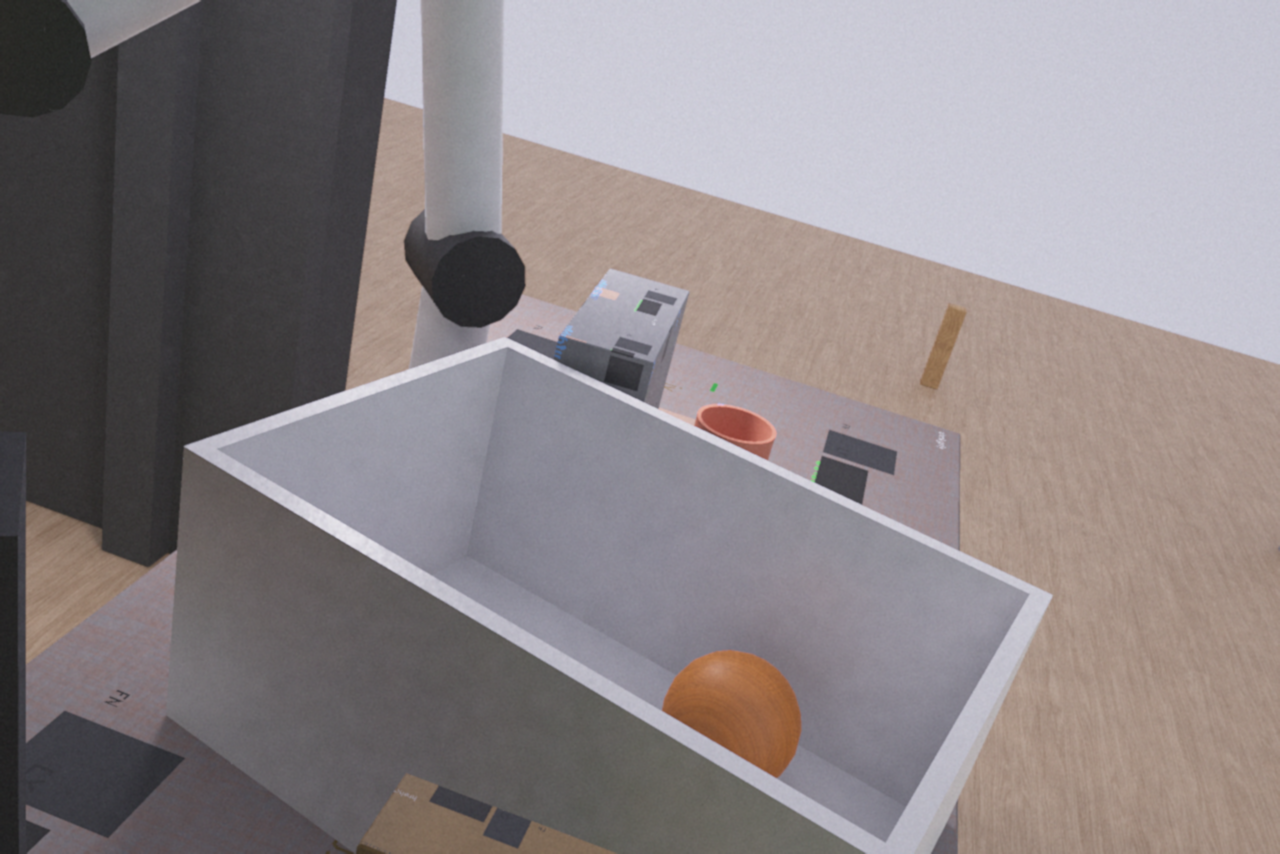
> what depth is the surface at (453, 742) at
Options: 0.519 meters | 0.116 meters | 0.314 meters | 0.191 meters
0.519 meters
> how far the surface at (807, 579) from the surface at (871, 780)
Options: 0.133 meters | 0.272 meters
0.133 meters
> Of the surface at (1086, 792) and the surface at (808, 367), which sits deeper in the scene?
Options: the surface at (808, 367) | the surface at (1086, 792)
the surface at (808, 367)
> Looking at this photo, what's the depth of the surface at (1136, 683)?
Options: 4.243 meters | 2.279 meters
2.279 meters
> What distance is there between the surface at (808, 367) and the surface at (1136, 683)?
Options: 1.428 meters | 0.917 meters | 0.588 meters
1.428 meters
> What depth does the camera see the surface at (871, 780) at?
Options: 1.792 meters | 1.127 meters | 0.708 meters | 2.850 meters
0.708 meters
